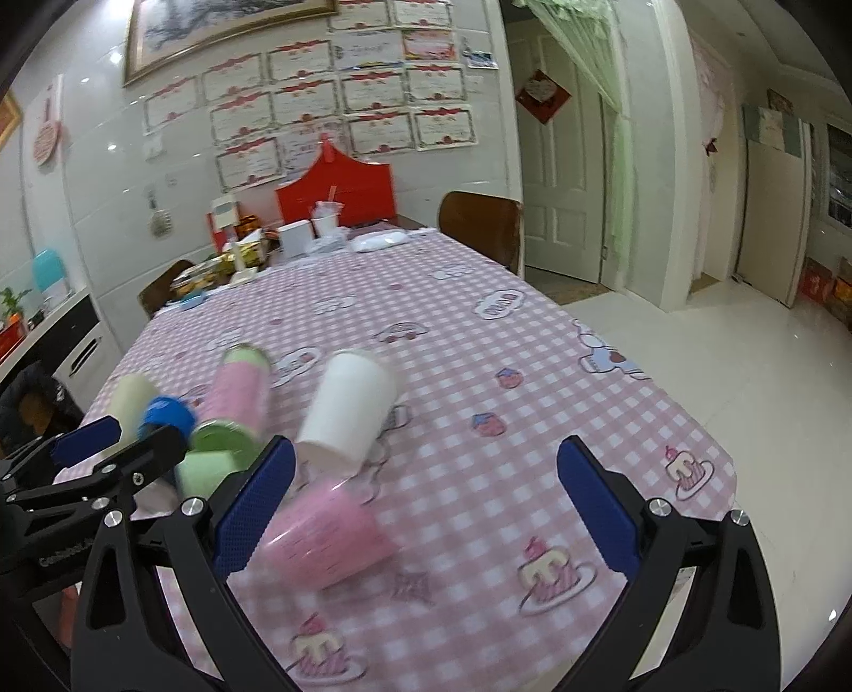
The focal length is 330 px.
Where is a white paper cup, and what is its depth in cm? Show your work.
Position in the image: (359, 387)
Edge pixels: (324, 471), (373, 354)
Span in the image = √((373 − 324)² + (471 − 354)²) = 127 px
True span ≈ 10.3 cm
Distance = focal length × true span / span in the image = 330 × 10.3 / 127 = 26.8 cm
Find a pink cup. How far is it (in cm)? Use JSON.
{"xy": [326, 536], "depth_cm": 15.0}
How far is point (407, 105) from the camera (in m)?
1.085
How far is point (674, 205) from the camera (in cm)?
139.2
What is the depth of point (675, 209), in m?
1.395
